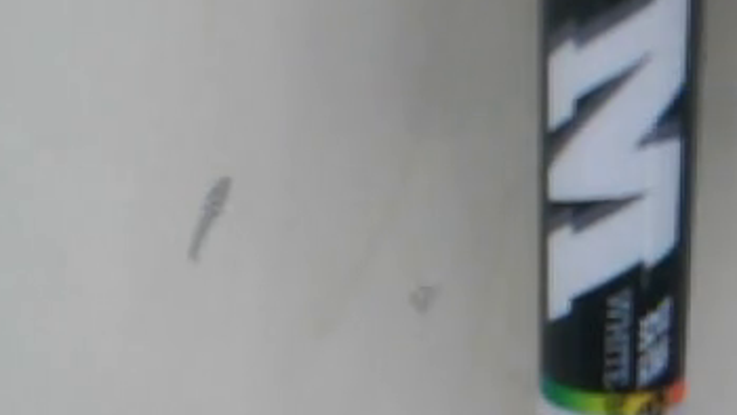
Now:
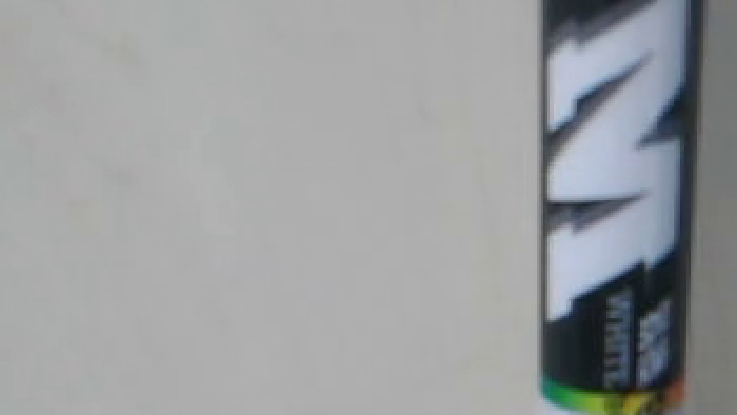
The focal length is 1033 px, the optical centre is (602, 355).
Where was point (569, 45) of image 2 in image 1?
moved
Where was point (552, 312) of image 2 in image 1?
moved
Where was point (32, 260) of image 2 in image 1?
out of view
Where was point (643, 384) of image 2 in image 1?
moved
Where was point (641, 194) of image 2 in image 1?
moved
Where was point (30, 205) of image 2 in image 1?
out of view
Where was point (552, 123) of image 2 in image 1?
moved
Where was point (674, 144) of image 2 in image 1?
moved
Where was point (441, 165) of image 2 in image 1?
out of view
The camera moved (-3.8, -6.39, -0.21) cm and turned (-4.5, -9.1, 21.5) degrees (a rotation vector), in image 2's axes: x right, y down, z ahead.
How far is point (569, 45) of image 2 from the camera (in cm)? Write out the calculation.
In image 1: it moved, so can't triangulate
Depth by eye ≈ 8.5 cm
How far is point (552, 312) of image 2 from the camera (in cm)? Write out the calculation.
In image 1: it moved, so can't triangulate
Depth by eye ≈ 9.4 cm
